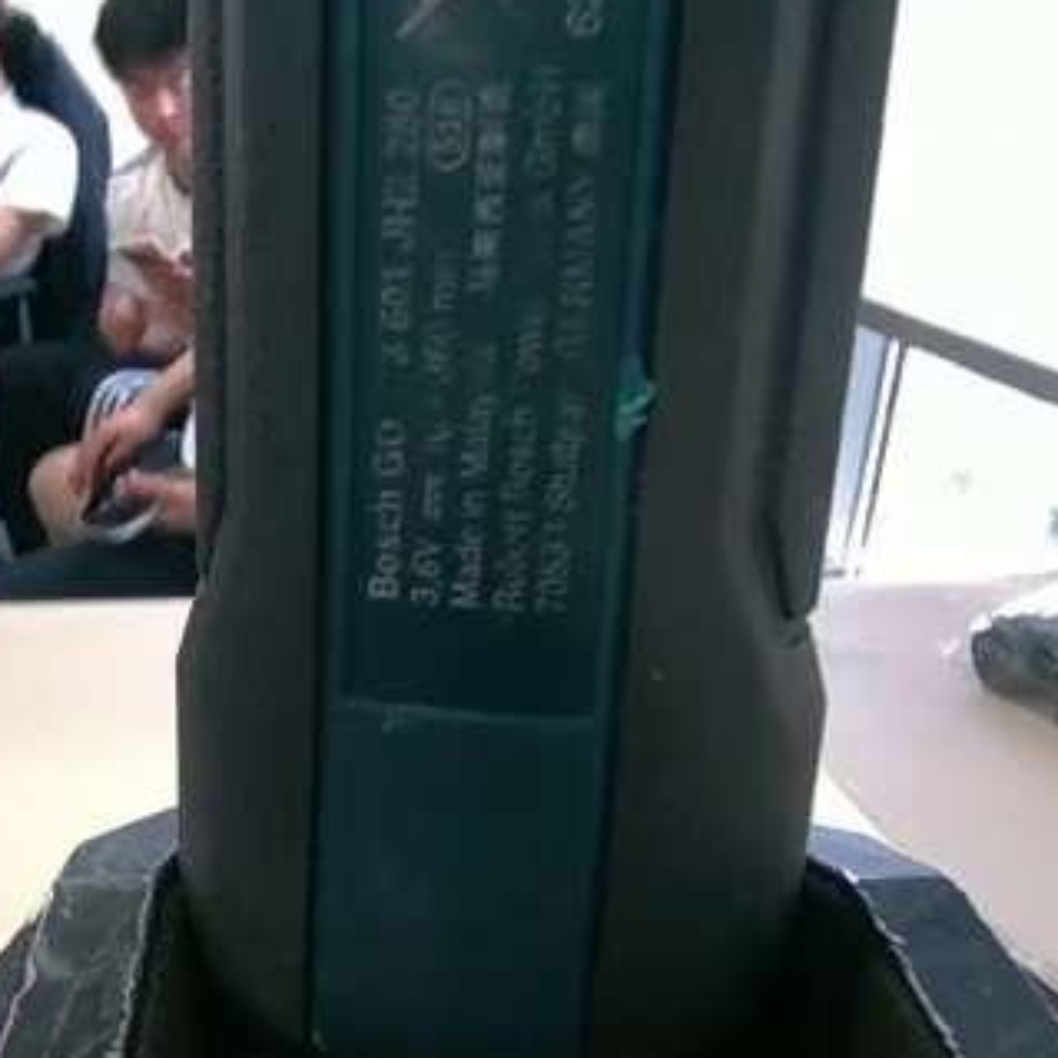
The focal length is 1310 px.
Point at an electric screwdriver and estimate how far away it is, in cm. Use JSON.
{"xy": [538, 160], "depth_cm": 5.8}
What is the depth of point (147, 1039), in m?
0.065
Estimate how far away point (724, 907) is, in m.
0.069
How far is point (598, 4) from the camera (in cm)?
5.7
